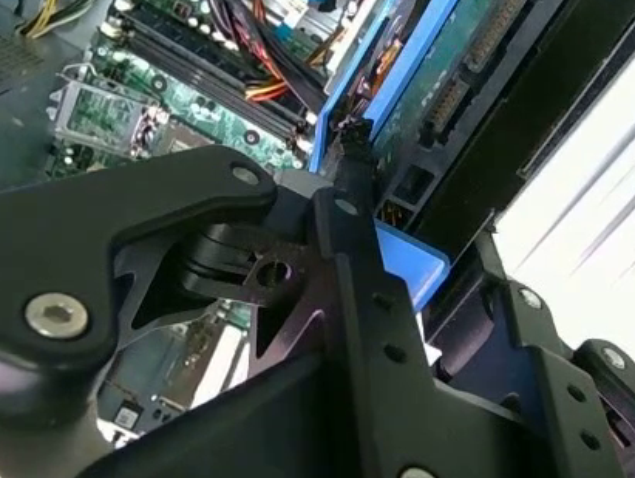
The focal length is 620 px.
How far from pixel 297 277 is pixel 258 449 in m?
0.048

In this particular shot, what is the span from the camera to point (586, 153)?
44.0 centimetres

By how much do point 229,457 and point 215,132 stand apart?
0.412 m

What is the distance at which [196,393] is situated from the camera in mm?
470

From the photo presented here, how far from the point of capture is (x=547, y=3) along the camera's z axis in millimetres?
126

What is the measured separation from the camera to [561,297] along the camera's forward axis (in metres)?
0.505

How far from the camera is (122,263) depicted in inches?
3.56

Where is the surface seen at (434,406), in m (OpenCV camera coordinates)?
(0.015, 0.021, 0.077)

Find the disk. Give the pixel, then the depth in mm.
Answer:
(484,44), 125 mm

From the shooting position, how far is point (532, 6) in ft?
0.416

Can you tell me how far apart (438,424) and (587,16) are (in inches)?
3.77

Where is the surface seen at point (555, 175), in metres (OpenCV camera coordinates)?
(0.180, -0.048, 0.452)

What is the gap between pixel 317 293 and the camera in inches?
3.83

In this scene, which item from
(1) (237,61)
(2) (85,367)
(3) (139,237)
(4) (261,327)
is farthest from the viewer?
(1) (237,61)

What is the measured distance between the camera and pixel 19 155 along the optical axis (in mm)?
442

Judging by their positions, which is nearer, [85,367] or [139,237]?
[85,367]

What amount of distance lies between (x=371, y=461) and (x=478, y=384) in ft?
0.188

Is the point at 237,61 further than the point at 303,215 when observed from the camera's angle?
Yes
